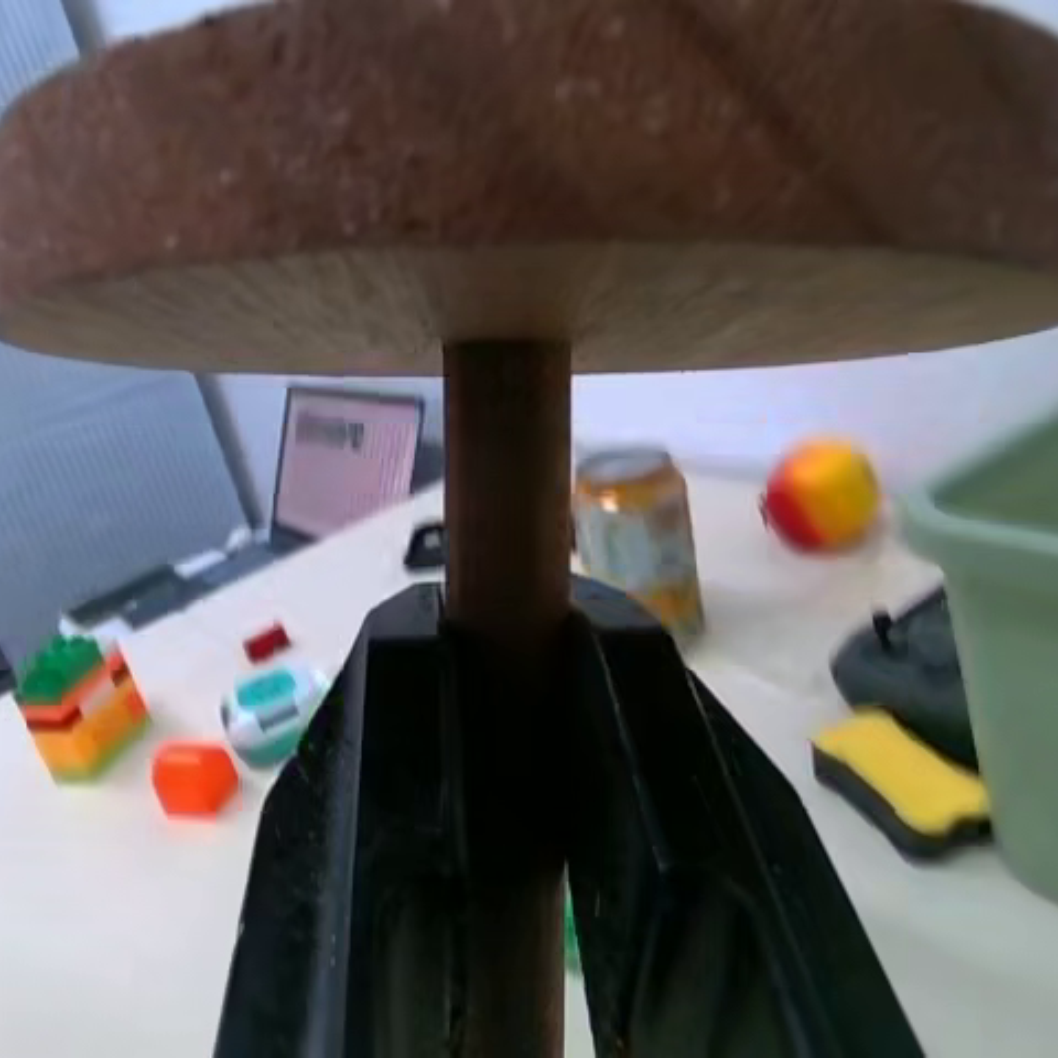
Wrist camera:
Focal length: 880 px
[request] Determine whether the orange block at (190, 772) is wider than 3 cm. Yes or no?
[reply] Yes
